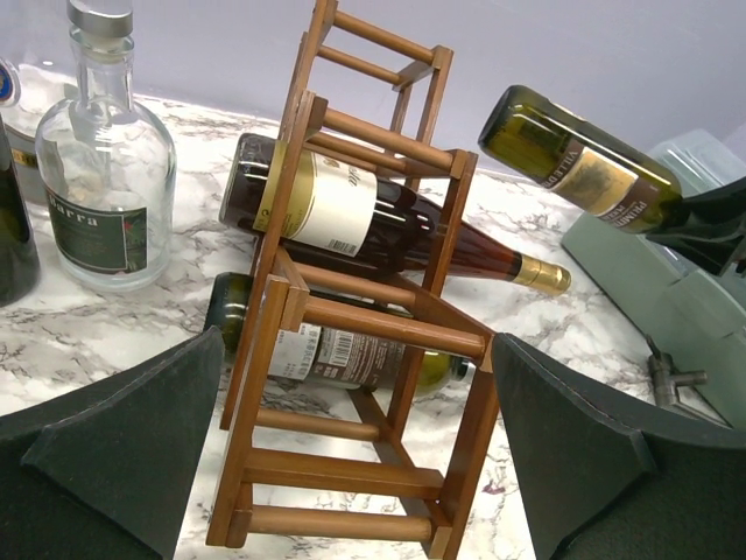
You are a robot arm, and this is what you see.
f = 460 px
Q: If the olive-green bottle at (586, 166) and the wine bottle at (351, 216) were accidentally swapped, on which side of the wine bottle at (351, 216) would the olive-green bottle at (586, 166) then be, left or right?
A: left
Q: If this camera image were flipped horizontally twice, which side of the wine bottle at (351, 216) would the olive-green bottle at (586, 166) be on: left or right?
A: right
